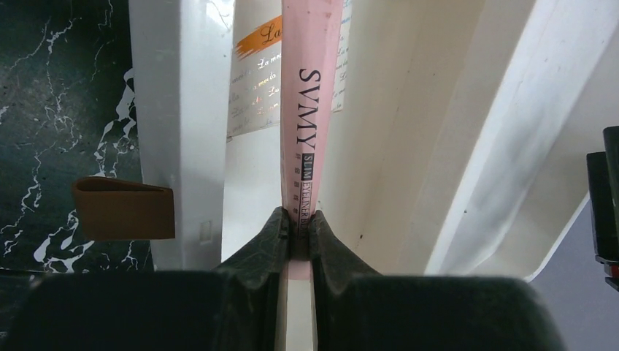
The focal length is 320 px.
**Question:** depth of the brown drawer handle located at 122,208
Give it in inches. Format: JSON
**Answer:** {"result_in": 4.2}

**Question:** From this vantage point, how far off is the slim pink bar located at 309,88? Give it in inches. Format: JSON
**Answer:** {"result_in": 3.5}

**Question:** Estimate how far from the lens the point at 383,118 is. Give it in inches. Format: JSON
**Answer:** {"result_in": 8.1}

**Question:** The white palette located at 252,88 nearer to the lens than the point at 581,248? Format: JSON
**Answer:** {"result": true}

